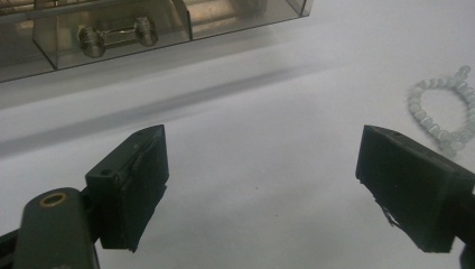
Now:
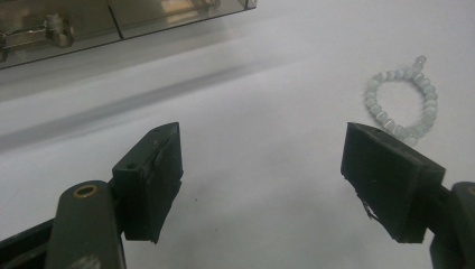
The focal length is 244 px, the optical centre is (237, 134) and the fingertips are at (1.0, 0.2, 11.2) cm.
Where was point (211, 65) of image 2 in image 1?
[262, 67]
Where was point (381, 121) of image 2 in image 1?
[426, 126]
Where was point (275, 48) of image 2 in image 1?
[321, 53]
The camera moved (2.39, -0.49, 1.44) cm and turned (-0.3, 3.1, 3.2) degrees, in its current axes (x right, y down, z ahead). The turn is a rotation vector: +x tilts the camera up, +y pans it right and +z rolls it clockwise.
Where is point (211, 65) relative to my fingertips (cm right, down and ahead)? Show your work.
Match in image 1: (262, 67)
Lens distortion: small
Without the rotation = (262, 67) rotated by (0.3, -3.1, -3.2) degrees = (245, 65)
Parallax in x = 245 - 211 = 34 px
Pixels from centre = 245 - 237 = 8 px
Depth = (focal length * move right - pixels from centre * move ahead) / parallax = (244 * 2.39 - 8 * 1.44) / 34 = (583.16 - 11.52) / 34 = 571.64 / 34 = 16.8 cm
Right of the camera = (x - centre x) * depth / focal length = (211 - 237) * 16.8 / 244 = -1.8 cm
Down from the camera = (y - centre y) * depth / focal length = (65 - 134) * 16.8 / 244 = -4.8 cm
From the fingertips = (right, down, depth) - fingertips = (-1.8, -4.8, 16.8) - (1.0, 0.2, 11.2) = (-2.8, -5.0, 5.6) cm
Between the fingers? no
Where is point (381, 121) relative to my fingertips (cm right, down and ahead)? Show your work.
Match in image 1: (426, 126)
Lens distortion: small
Without the rotation = (426, 126) rotated by (0.3, -3.1, -3.2) degrees = (405, 115)
Parallax in x = 405 - 381 = 24 px
Pixels from centre = 405 - 237 = 168 px
Depth = (focal length * move right - pixels from centre * move ahead) / parallax = (244 * 2.39 - 168 * 1.44) / 24 = (583.16 - 241.92) / 24 = 341.24 / 24 = 14.2 cm
Right of the camera = (x - centre x) * depth / focal length = (381 - 237) * 14.2 / 244 = 8.4 cm
Down from the camera = (y - centre y) * depth / focal length = (121 - 134) * 14.2 / 244 = -0.8 cm
From the fingertips = (right, down, depth) - fingertips = (8.4, -0.8, 14.2) - (1.0, 0.2, 11.2) = (7.4, -1.0, 3.0) cm
Between the fingers? no
